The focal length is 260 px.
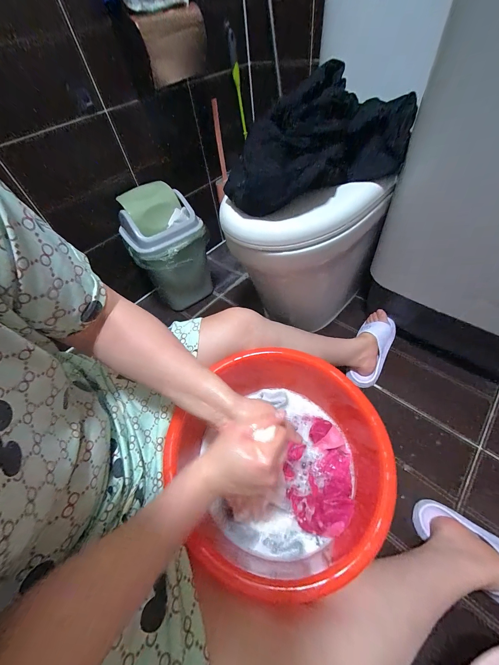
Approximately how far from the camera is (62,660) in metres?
0.203

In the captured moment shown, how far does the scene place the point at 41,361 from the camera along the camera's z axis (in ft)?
0.932

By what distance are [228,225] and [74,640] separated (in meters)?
0.622

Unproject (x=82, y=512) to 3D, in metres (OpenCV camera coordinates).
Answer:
(-0.210, 0.225, 0.326)

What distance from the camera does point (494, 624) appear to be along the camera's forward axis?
0.453 meters

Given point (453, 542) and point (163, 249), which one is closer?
point (453, 542)

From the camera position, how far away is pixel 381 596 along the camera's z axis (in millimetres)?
373

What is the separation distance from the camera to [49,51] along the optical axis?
0.636 meters

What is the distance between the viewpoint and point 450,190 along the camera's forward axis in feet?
2.101

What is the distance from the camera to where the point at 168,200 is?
0.854 meters

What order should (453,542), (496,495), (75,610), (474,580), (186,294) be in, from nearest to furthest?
(75,610), (474,580), (453,542), (496,495), (186,294)

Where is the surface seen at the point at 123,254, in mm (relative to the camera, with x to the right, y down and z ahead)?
(-475, -294, 979)

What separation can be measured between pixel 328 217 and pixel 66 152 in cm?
83.1

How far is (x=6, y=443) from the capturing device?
23.4 cm

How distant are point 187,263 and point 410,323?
75.2cm

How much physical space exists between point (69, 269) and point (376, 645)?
23.27 inches

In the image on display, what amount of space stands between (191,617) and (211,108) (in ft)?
4.249

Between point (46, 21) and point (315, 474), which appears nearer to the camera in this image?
point (315, 474)

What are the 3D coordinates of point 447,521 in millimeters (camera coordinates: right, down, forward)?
(399, 382, 524)

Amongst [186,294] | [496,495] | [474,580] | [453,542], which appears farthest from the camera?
[186,294]

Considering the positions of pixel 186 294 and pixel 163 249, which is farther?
pixel 186 294

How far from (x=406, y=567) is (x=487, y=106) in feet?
2.777

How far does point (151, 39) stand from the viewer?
664 mm
